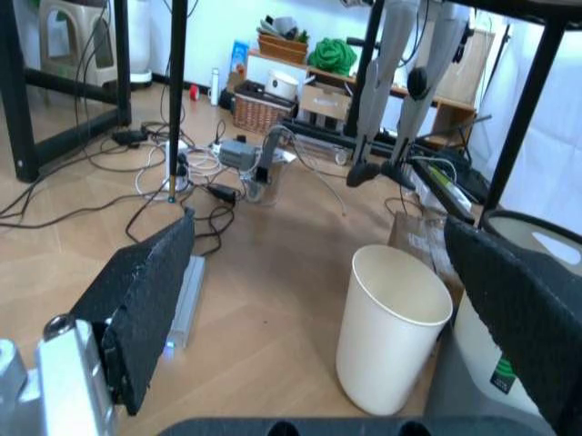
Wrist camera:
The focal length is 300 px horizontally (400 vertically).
Comparing how far the spot at [165, 65] and the spot at [275, 105] are from the camera, the farther is the spot at [165, 65].
Comparing how far the spot at [559, 312] and the spot at [384, 123] are from the camera, the farther is the spot at [384, 123].
Comparing how far the spot at [312, 297] and the spot at [476, 74] are from the camera, the farther is the spot at [476, 74].
The camera sees the spot at [453, 110] at a depth of 2.29 m.
The vector from the spot at [384, 123] to the spot at [476, 74] has a length of 0.70 m.
